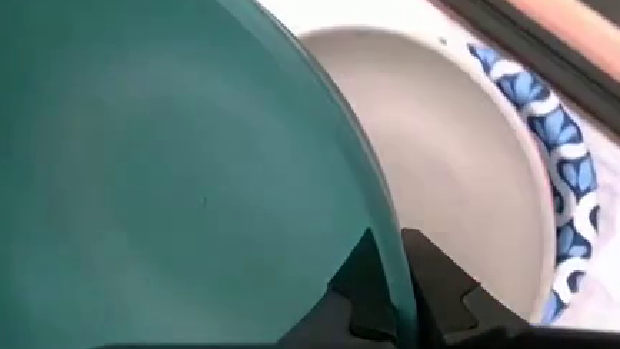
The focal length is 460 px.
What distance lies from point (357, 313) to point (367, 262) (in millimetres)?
19

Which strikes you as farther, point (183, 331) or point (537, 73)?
point (537, 73)

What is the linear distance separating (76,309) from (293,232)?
0.08m

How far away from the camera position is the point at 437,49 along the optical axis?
209mm

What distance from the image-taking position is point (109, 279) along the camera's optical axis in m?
0.15

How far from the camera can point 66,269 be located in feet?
0.49

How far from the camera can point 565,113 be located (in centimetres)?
21.6

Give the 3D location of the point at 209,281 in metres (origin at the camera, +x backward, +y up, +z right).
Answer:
(-0.141, -0.032, -0.030)

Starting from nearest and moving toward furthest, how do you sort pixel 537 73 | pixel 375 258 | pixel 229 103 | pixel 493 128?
pixel 375 258 → pixel 229 103 → pixel 493 128 → pixel 537 73

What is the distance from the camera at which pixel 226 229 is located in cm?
13.3

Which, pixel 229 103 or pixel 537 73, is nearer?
pixel 229 103

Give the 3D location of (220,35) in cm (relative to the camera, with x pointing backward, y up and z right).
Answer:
(-10.4, 3.1, -2.0)

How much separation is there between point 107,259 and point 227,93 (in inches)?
2.86

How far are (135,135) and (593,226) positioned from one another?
0.646ft

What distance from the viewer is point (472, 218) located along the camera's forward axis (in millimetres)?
217

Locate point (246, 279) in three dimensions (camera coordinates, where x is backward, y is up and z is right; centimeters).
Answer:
(-13.5, -3.0, -1.8)

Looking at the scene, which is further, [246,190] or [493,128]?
[493,128]

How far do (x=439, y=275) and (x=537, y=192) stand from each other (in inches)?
5.71

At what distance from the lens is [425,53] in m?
0.21

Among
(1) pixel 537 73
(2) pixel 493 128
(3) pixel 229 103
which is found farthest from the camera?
(1) pixel 537 73

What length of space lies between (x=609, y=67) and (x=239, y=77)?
0.24 metres

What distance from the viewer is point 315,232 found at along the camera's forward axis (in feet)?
0.39

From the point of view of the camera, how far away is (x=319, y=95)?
0.07 m
